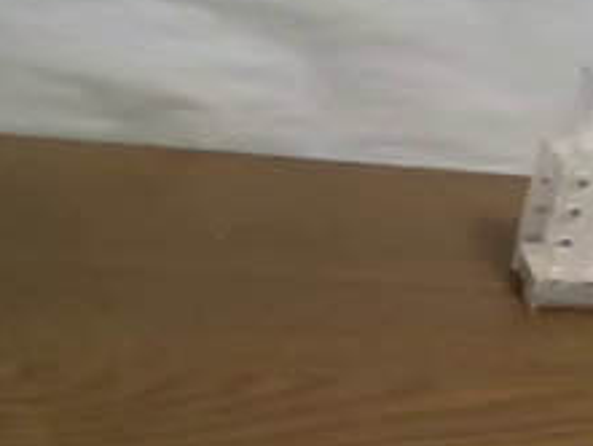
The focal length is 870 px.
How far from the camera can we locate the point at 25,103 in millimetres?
630

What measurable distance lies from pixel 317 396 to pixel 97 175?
258 mm

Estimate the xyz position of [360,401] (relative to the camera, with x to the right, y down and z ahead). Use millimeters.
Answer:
(30, 83, 396)

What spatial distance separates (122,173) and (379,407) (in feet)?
0.91

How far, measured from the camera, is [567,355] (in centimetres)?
44.1

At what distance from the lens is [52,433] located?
0.36 m

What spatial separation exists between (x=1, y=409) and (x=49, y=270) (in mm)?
117

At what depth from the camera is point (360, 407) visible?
39.2 cm

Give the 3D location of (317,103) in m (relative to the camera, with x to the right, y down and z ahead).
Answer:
(0.017, -0.084, 0.629)

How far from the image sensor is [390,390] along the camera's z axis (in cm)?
40.4

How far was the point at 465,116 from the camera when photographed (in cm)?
63.3

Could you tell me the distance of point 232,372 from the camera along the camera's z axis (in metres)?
0.41

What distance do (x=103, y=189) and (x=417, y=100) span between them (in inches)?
8.94

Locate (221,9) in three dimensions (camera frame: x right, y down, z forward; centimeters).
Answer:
(-4.8, -14.2, 60.0)

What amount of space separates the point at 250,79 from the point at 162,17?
0.07 meters

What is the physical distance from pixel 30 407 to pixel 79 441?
0.03 metres

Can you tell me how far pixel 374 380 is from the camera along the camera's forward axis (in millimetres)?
412

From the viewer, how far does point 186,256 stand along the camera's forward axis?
50.2 centimetres
